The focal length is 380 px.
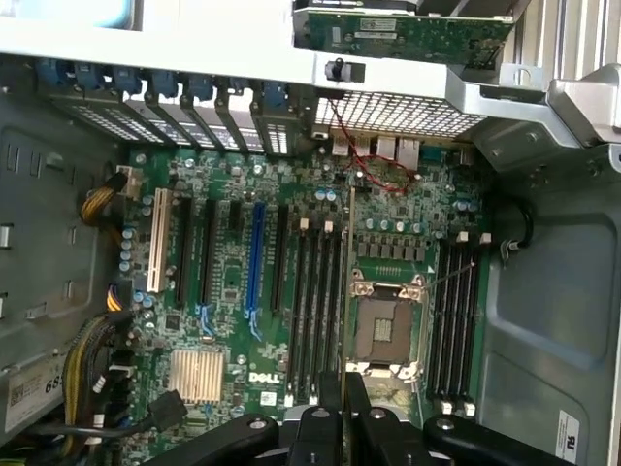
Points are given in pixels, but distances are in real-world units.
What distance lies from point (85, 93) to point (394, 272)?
264mm

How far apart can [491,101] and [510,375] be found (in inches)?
8.52

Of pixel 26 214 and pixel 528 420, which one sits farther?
pixel 528 420

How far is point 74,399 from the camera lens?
248mm

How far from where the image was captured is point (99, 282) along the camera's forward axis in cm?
30.9

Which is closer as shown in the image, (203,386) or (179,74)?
(179,74)

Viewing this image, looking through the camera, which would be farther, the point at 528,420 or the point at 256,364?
the point at 256,364

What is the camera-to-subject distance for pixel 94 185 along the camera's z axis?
292mm

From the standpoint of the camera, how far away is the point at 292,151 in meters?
0.315

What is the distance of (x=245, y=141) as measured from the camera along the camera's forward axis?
0.983ft

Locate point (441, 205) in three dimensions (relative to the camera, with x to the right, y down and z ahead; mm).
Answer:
(119, -29, 342)

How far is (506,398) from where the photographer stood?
0.304 metres

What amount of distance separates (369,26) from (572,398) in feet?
0.940

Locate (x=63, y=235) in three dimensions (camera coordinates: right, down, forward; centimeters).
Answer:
(-16.7, -0.1, 25.7)

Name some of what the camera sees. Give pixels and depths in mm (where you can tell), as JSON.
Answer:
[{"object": "ram", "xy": [346, 291]}, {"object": "CPU socket", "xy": [387, 326], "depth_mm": 339}]

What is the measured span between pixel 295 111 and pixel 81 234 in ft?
0.600

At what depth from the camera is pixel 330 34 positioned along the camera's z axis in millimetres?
298

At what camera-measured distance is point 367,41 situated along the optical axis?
30.1 centimetres
